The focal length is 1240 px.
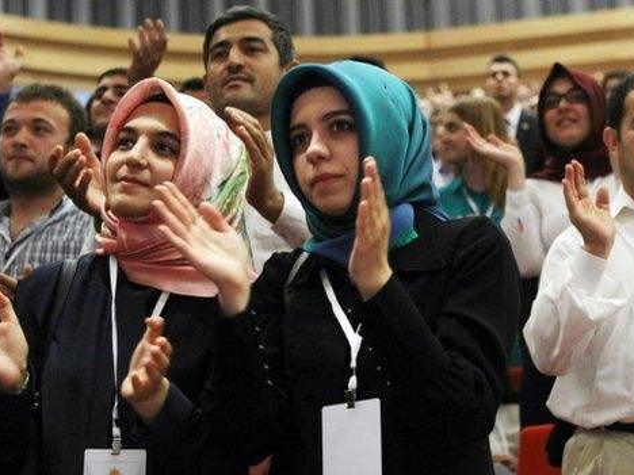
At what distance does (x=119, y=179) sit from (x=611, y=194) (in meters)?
1.90

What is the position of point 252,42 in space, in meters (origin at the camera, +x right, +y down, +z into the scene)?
(-0.17, -0.51, 3.23)

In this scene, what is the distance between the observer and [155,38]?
349 cm

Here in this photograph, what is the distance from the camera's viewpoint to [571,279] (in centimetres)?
243

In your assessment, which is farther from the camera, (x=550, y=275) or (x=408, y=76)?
(x=408, y=76)

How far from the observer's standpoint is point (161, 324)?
1.87 metres

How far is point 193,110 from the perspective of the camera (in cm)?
222

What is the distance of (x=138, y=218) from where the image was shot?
2.15 meters

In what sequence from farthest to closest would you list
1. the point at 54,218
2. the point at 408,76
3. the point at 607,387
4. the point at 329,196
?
the point at 408,76 → the point at 54,218 → the point at 607,387 → the point at 329,196

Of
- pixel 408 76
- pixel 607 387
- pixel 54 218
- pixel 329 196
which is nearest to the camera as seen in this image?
pixel 329 196

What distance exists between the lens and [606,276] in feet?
8.40

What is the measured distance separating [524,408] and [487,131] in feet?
3.98

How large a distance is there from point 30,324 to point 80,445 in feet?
0.86

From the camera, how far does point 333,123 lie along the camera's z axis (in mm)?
2047

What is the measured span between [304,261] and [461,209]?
7.11ft

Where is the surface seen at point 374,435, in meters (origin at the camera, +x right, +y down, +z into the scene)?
(0.08, 0.29, 1.82)

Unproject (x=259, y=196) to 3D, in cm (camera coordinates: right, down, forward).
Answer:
(-12, -9, 261)

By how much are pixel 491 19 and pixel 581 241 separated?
9.84m

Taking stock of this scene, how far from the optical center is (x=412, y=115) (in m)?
2.07

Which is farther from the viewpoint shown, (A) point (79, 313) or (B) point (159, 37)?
(B) point (159, 37)

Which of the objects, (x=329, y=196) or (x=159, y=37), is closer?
(x=329, y=196)

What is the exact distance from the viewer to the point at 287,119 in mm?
2138

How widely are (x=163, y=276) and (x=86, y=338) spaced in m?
0.17
